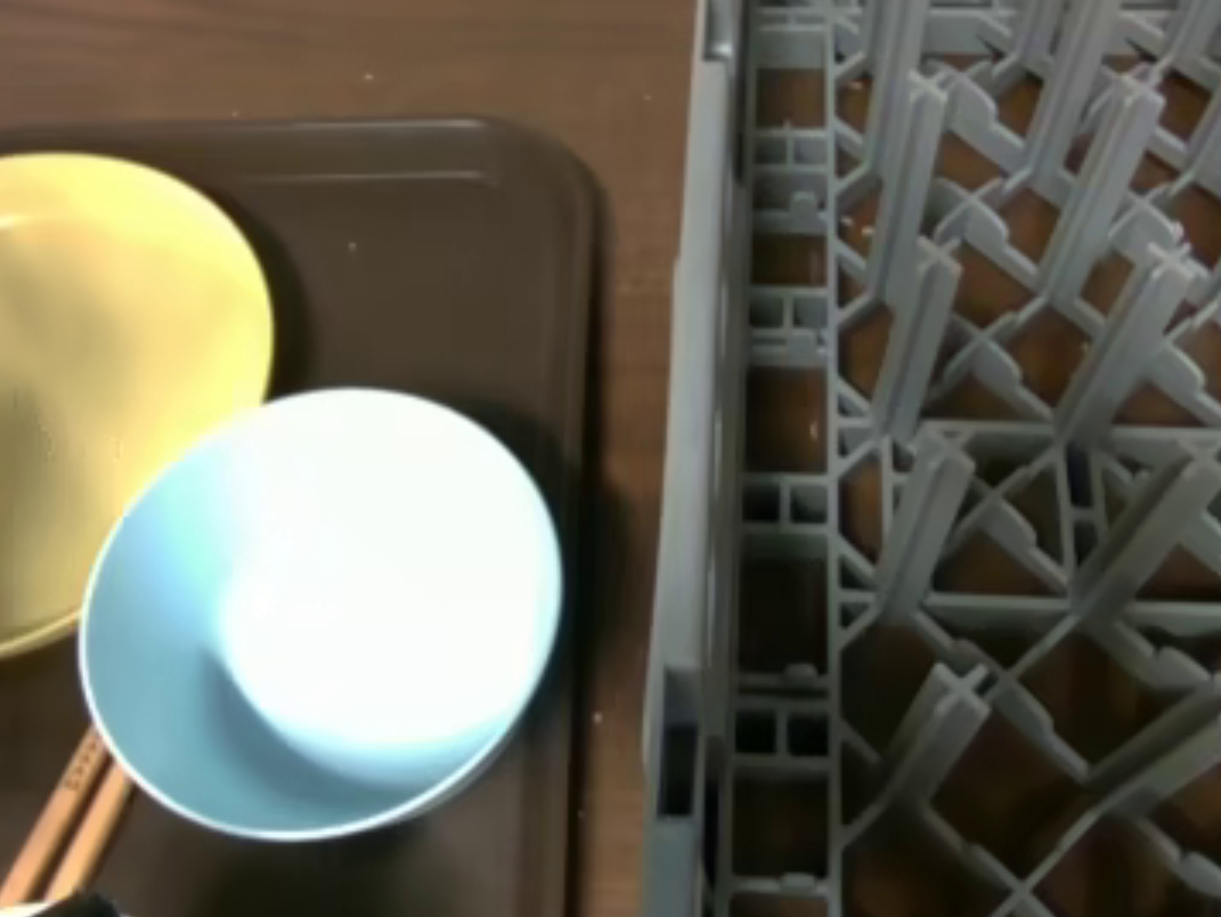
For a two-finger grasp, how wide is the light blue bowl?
118 millimeters

